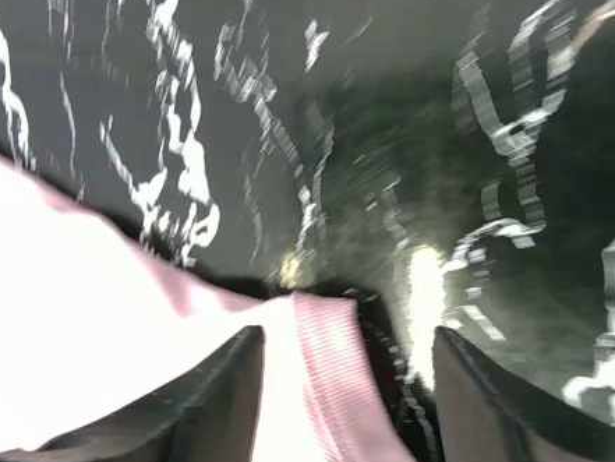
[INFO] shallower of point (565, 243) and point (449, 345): Point (449, 345).
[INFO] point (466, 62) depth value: 0.19 m.
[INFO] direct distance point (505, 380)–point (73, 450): 0.07 m.
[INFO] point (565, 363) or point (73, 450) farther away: Point (565, 363).
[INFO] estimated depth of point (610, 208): 0.17 m.
